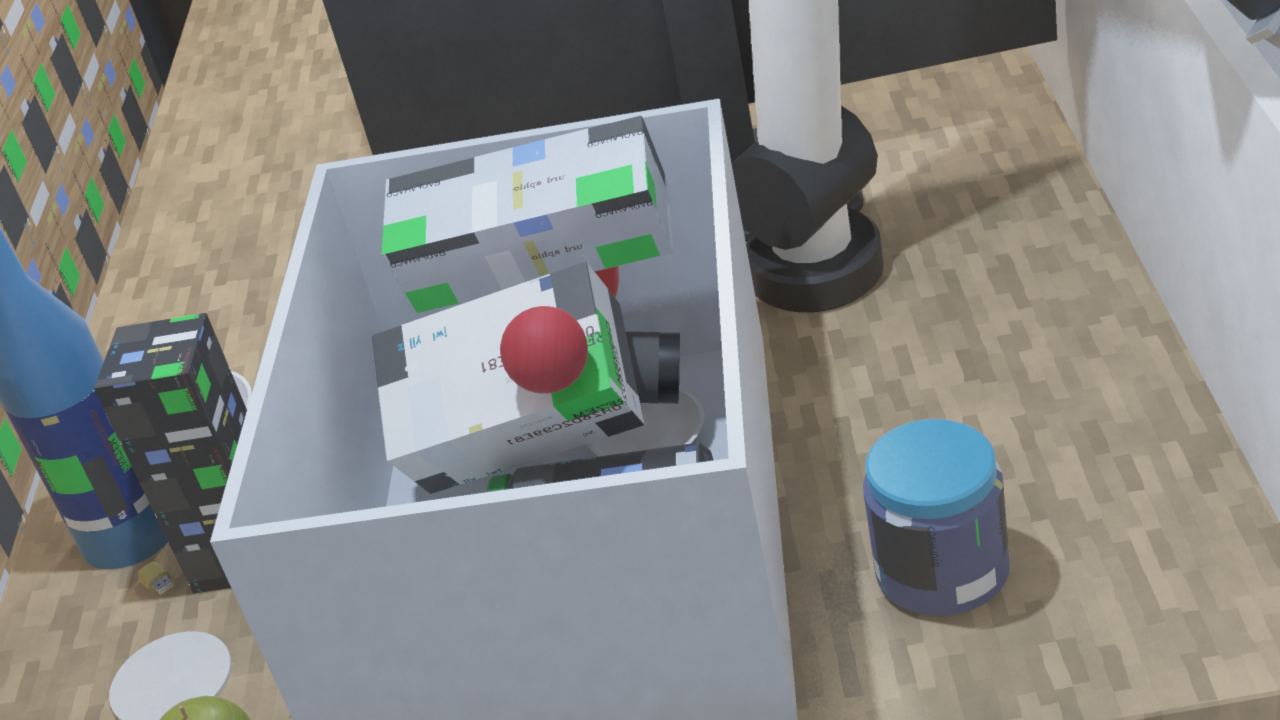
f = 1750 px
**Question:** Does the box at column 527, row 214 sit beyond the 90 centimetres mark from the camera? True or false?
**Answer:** True.

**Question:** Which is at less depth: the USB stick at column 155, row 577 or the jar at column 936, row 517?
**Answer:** The jar.

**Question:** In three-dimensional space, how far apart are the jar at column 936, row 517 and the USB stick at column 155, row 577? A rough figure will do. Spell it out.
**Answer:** Fifty-eight centimetres.

